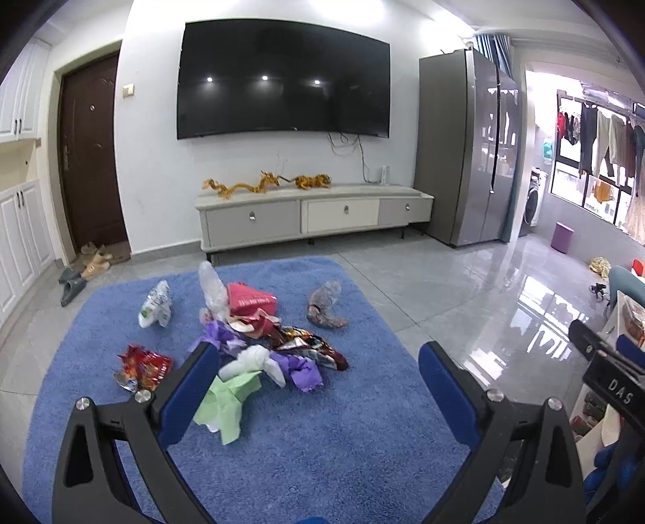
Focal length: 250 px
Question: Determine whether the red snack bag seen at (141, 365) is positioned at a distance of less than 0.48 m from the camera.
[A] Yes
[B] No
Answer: [A]

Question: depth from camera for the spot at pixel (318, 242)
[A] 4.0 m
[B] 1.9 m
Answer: [B]

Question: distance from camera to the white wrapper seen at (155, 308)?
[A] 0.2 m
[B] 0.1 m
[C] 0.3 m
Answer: [C]

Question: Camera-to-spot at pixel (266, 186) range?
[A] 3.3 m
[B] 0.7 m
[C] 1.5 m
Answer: [C]

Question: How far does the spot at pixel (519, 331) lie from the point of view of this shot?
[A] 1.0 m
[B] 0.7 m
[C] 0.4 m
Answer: [A]

